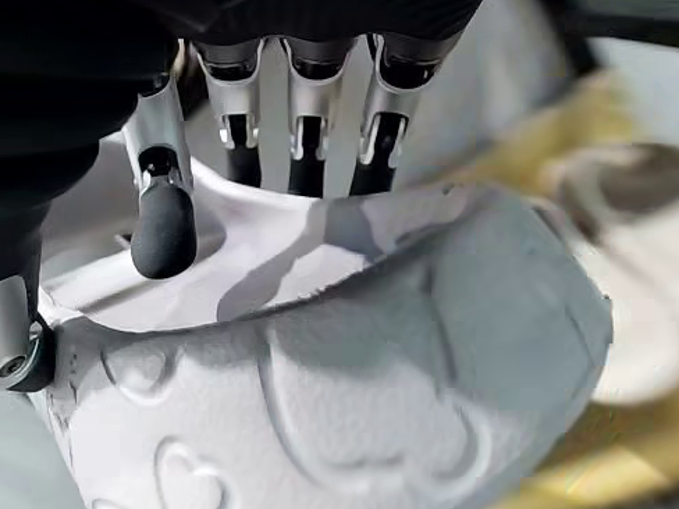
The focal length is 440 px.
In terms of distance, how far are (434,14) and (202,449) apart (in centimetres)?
8.8

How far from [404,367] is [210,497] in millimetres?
41

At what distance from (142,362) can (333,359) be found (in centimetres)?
3.7

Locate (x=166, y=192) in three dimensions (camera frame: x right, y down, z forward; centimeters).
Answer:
(-5.1, -1.8, 12.3)

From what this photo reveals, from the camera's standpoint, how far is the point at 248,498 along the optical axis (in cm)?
7.5

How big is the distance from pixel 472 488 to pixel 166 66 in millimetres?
84

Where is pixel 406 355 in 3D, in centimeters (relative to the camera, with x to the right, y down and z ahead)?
(1.2, 1.8, 8.2)

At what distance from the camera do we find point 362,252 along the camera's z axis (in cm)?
11.8

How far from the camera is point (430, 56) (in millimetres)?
113

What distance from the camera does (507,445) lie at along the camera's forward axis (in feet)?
0.273

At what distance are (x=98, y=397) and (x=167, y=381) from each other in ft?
0.054

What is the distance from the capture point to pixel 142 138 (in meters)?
0.127

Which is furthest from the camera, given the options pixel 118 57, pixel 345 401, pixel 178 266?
pixel 178 266

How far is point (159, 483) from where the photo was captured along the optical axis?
0.077 metres

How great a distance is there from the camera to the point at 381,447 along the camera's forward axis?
79mm

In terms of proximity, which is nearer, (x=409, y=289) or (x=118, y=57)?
(x=118, y=57)

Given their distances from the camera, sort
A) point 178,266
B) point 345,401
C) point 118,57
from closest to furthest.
point 118,57
point 345,401
point 178,266

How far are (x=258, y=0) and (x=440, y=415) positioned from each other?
7.5cm

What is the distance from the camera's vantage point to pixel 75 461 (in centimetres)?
8.2

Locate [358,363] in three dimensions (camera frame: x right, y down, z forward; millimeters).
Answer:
(3, 20, 80)

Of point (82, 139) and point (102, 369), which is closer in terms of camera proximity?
point (82, 139)

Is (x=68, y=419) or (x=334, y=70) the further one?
(x=334, y=70)

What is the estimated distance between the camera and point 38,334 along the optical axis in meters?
0.084
